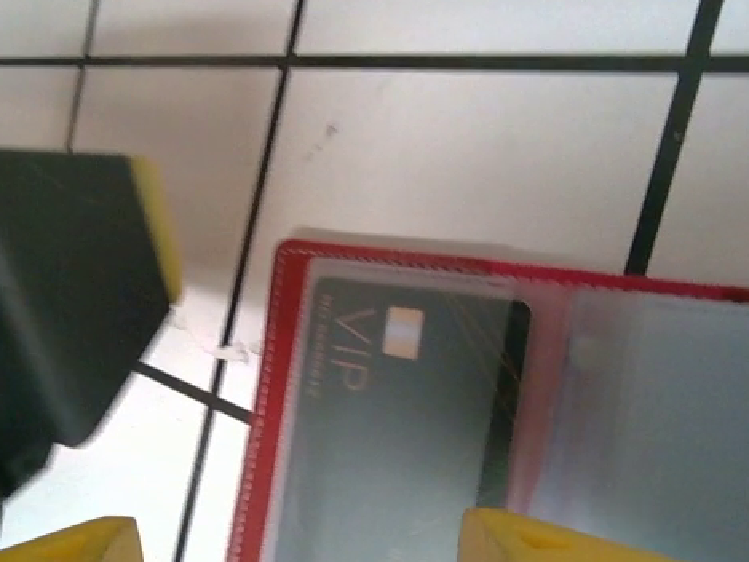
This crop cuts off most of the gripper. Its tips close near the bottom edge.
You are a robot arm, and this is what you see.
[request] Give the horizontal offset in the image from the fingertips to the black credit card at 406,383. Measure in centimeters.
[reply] 2.6cm right
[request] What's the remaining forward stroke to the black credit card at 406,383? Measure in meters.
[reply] approx. 0.056m
